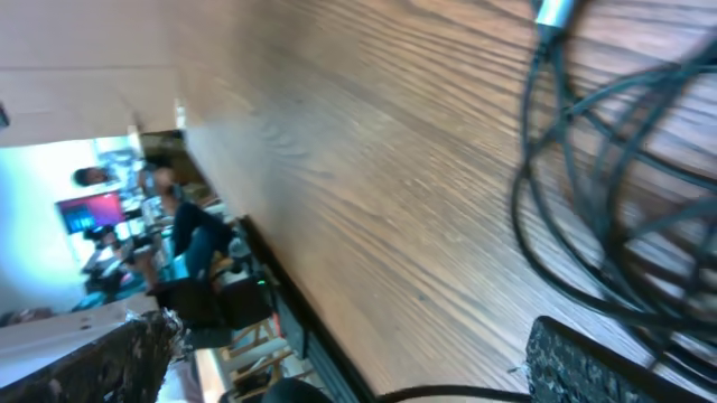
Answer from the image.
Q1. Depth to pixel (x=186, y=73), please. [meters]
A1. That's 0.719 m.

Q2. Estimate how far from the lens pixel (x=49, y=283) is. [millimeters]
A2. The depth is 2842 mm.

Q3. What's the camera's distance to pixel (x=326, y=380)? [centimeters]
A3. I'd estimate 42.3 cm.

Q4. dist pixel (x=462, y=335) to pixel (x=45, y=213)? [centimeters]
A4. They're about 363.0 cm apart.

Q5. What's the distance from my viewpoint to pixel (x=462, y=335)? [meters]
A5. The camera is 0.247 m from pixel (x=462, y=335).

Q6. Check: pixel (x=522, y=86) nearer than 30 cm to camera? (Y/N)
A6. Y

